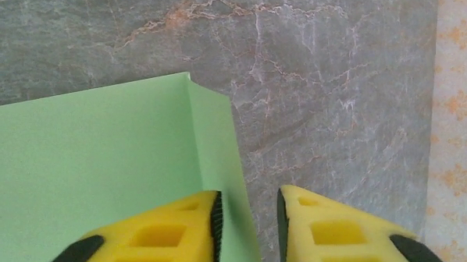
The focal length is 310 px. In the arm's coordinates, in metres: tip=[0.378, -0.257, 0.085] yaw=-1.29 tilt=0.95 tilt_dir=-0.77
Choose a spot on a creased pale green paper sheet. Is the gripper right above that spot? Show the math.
Creased pale green paper sheet: at (94, 157)
Going straight down, the gripper lands at: (240, 199)
Gap right in the image ≈ -0.019 m
Gap up in the image ≈ 0.007 m
Image right, in the arm's axes = (cos(yaw), sin(yaw)) = (cos(-1.29), sin(-1.29)) = (0.277, -0.961)
Image up, in the arm's axes = (-sin(yaw), cos(yaw)) = (0.961, 0.277)
Move = gap right * image right + gap up * image up = -0.019 * (0.277, -0.961) + 0.007 * (0.961, 0.277) = (0.001, 0.020) m
New position = tip + move = (0.378, -0.257) + (0.001, 0.020) = (0.379, -0.237) m
Distance to move = sqrt(0.001^2 + 0.020^2) = 0.02002 m
Lined up (within 0.02 m)? 0.02002 >= 0.02, so no
